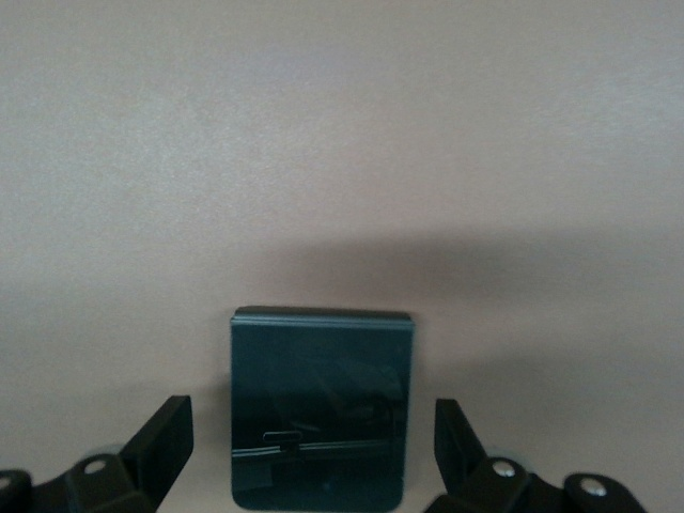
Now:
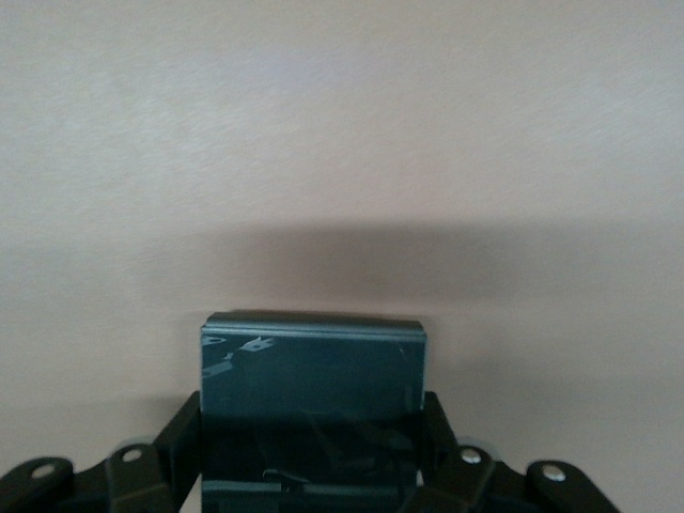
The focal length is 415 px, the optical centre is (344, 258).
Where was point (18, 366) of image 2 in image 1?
[125, 357]
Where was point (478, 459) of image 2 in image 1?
on the gripper
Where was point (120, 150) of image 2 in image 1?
[200, 171]
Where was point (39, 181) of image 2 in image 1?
[136, 201]
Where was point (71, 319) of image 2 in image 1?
[165, 315]
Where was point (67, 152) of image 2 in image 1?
[158, 176]
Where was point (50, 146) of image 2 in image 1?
[145, 172]
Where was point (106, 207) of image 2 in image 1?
[191, 219]
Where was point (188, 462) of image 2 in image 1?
on the gripper
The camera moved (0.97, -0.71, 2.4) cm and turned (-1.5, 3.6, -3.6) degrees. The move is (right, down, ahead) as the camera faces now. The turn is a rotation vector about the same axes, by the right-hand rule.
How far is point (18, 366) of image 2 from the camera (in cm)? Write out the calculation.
In image 1: (125, 357)
Lens distortion: small
Corrected for the turn = (125, 357) rotated by (1.5, -3.6, 3.6) degrees = (86, 334)
Parallax in x = 86 − 18 = 68 px
Pixels from centre = 86 − 344 = -258 px
Depth = (focal length × move right − pixels from centre × move ahead) / parallax = (415 × 0.97 − (-258) × 2.4) / 68 = (402.55 − (-619.2)) / 68 = 1021.75 / 68 = 15.0 cm
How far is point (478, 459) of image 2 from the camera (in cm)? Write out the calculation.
In image 1: it moves with the camera, so can't triangulate
Depth ≈ 10.6 cm
